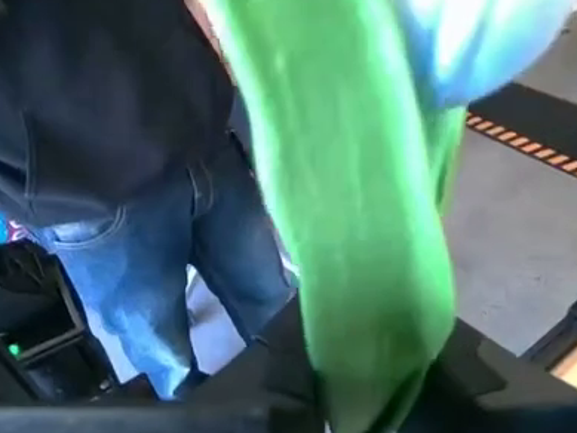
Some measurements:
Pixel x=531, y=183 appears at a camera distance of 6.6 feet.
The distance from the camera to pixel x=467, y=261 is 5.6 feet.
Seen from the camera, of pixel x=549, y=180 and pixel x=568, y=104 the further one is pixel x=568, y=104.
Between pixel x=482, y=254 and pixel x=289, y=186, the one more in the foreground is pixel x=289, y=186.
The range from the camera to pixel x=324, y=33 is 0.2 feet.
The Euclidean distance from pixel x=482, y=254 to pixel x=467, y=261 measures 0.2 feet.
